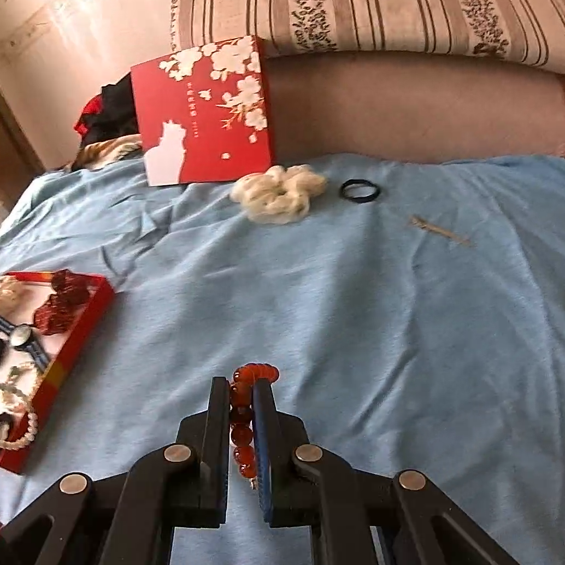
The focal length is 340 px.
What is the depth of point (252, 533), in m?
0.197
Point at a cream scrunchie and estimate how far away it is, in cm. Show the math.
Position in the image: (278, 194)
Endpoints: (229, 195), (321, 193)
Size in the image = sqrt((321 - 229)^2 + (195 - 193)^2) = 92 px
Actual size: about 12.3 cm
Distance = focal length * actual size / size in the image = 340 * 12.3 / 92 = 45.5 cm
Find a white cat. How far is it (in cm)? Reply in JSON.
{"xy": [163, 163], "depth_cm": 54.6}
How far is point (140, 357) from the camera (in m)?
0.332
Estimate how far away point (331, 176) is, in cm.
46.4
